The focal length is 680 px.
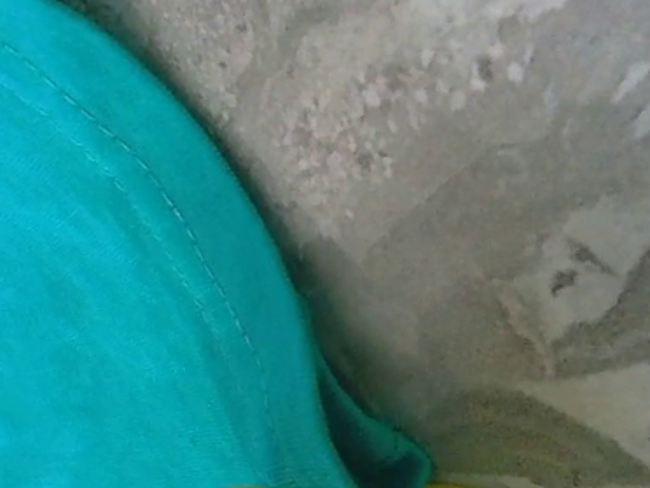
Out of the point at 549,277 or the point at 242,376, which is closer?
the point at 549,277

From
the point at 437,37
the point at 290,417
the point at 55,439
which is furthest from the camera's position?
the point at 55,439

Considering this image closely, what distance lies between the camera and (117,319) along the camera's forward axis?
104mm

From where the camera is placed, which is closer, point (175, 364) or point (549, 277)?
point (549, 277)

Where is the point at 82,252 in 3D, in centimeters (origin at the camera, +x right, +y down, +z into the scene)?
(-3.6, 0.1, 10.2)

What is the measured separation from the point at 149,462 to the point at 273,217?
0.055 metres

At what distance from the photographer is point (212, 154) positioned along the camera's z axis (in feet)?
0.275

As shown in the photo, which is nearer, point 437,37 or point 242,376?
point 437,37

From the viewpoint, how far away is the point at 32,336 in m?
0.119

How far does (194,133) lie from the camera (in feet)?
0.274

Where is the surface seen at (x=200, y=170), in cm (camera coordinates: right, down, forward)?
(-1.5, -0.9, 8.4)

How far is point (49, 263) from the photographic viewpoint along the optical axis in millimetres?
107

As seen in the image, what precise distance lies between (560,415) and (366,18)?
4.8 cm

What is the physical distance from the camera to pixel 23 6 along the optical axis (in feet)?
0.276

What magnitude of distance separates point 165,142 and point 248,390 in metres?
0.035

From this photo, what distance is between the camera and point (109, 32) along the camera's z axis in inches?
3.46

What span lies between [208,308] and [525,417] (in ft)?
0.138

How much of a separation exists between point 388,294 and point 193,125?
0.031 meters

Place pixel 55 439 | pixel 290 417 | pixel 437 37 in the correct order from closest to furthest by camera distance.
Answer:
pixel 437 37 → pixel 290 417 → pixel 55 439

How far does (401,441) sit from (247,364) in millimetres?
22

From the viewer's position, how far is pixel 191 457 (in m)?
0.108

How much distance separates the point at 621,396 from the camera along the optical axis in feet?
0.233

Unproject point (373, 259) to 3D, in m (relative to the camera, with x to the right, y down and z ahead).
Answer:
(0.006, 0.002, 0.080)
